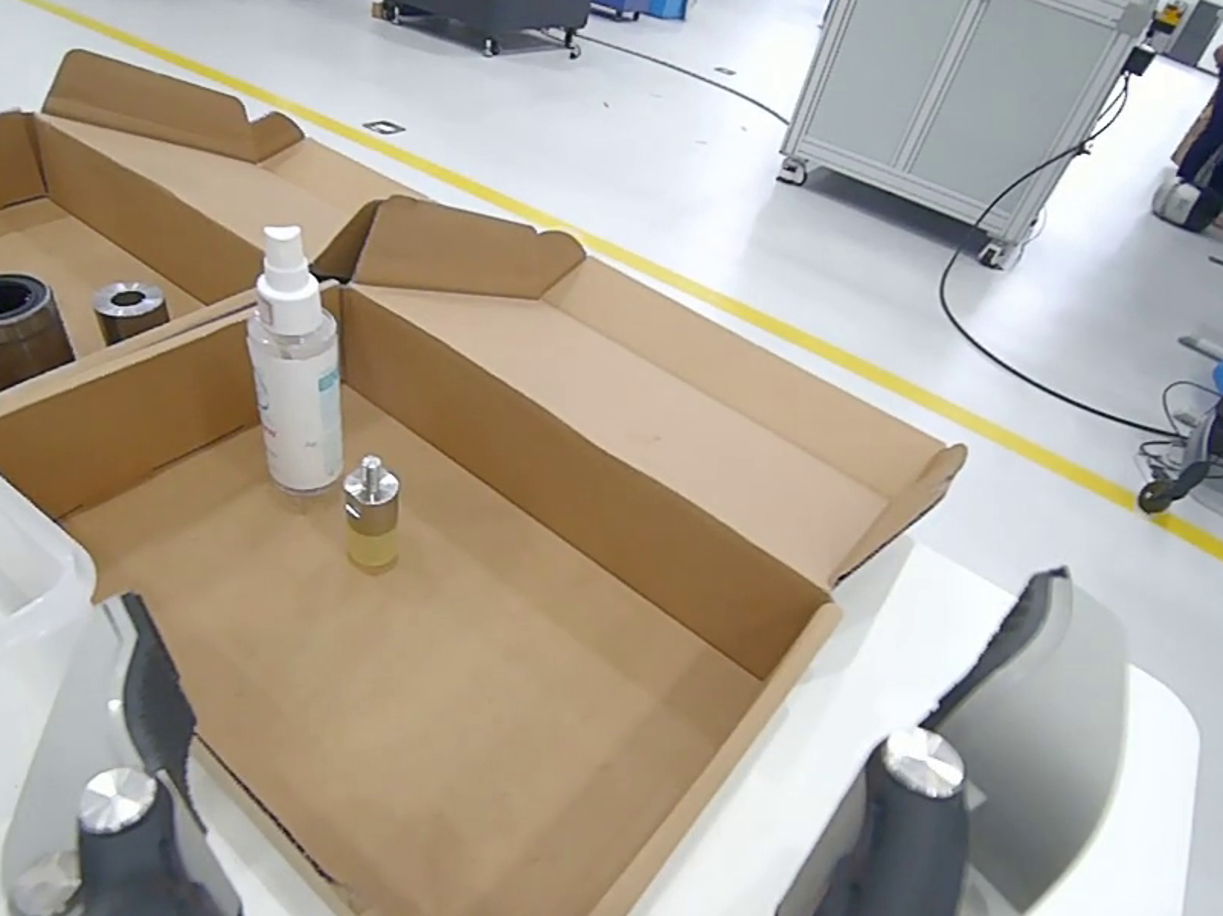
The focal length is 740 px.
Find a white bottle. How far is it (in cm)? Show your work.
Pixel: (290, 334)
Edge pixels: (251, 363), (337, 359)
Apparent span = sqrt((337 - 251)^2 + (363 - 359)^2) = 86 px
Physical span: about 3.9 cm
Distance from the camera = focal length * physical span / apparent span = 740 * 3.9 / 86 = 33.6 cm
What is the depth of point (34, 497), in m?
0.344
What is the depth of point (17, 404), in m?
0.320
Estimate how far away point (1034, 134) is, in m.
2.338
